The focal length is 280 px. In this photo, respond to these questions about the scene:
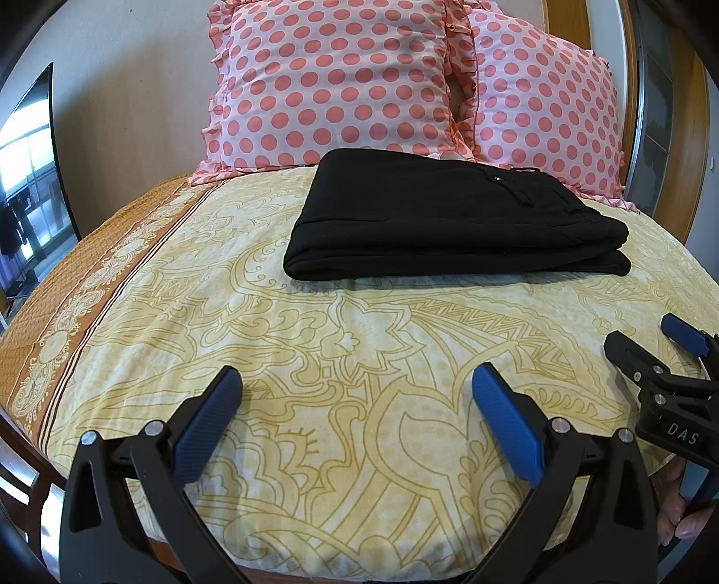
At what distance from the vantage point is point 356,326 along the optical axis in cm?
14.2

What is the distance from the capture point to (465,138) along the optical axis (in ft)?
1.381

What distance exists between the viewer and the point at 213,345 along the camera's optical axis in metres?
0.130

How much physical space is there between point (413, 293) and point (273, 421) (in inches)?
4.12

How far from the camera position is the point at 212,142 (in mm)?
427

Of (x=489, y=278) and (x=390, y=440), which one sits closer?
(x=390, y=440)

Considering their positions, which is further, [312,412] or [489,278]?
[489,278]

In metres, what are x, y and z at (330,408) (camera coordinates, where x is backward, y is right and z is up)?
(-0.106, -0.011, -0.046)

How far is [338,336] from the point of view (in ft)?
0.447

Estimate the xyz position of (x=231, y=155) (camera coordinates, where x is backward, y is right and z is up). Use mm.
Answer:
(-401, -221, 242)

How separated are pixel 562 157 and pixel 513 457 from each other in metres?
0.519

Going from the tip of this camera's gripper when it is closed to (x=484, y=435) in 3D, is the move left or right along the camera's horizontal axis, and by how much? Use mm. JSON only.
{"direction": "right", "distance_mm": 51}

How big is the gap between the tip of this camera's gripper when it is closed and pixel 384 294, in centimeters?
4.9

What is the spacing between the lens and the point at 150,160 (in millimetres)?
478

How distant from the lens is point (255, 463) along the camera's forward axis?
85 millimetres

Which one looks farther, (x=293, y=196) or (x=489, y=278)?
(x=293, y=196)

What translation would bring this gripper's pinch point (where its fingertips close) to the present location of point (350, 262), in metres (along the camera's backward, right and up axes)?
(-0.026, -0.004, 0.054)

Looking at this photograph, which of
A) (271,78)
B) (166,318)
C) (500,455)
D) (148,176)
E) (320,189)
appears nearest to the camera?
(500,455)

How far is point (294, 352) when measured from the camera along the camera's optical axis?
128mm

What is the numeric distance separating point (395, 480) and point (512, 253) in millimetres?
151

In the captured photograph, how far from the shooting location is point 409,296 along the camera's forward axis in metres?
0.160

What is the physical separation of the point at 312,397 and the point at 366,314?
0.056 metres

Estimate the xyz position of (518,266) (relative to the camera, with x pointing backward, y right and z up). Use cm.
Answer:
(-16.5, 10.9, 2.0)

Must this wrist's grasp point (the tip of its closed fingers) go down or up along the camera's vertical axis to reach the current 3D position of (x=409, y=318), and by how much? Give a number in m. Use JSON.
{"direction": "up", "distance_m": 0.022}

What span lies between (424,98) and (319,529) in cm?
50.9

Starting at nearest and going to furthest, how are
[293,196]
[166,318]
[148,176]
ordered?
[166,318], [293,196], [148,176]

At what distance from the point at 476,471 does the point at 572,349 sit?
92mm
